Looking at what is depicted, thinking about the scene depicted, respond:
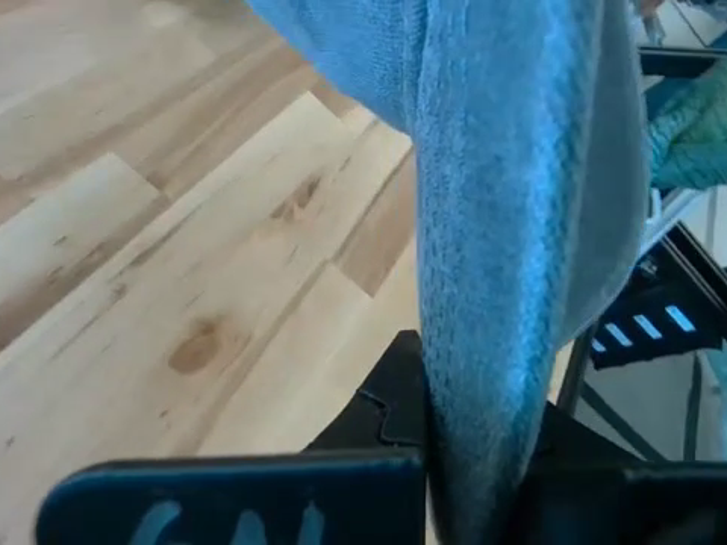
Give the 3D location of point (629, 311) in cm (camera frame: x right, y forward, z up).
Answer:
(36.2, 63.8, -5.3)

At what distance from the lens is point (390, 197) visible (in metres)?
0.387

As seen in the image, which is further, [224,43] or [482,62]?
[224,43]

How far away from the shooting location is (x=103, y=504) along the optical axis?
36 mm

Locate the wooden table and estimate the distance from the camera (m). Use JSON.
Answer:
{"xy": [111, 227], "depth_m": 0.278}

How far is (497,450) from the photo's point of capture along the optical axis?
0.061 m

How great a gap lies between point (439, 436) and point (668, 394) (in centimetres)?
247.4

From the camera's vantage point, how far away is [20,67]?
0.928 feet

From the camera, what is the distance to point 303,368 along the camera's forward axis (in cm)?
30.4

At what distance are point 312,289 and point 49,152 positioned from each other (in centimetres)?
16.3

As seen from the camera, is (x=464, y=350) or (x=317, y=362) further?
(x=317, y=362)

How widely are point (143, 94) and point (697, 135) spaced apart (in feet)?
1.376

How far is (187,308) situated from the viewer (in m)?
0.283

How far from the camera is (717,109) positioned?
1.219 ft

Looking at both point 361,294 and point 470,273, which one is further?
point 361,294

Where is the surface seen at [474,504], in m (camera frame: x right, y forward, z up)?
(0.015, 0.065, -0.032)

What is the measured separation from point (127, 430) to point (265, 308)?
0.321 feet

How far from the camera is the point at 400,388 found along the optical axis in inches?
3.03
